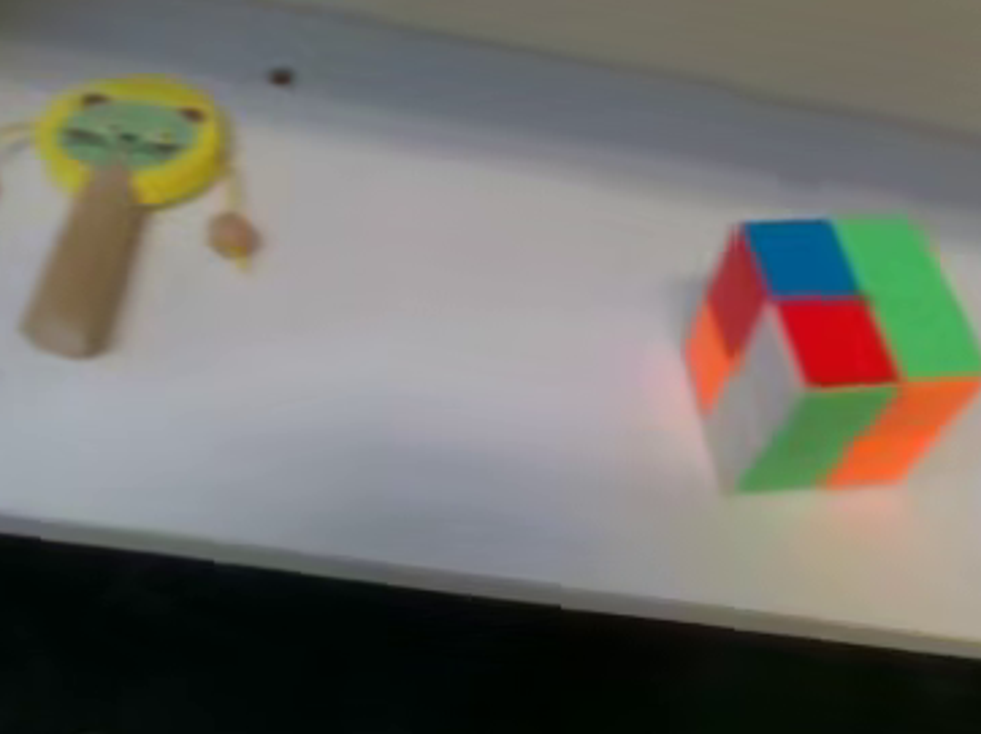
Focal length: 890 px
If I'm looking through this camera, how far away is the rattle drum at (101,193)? Approx. 23.9cm
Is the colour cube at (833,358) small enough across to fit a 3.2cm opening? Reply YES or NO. NO
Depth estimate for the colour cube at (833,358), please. Approx. 19.9cm
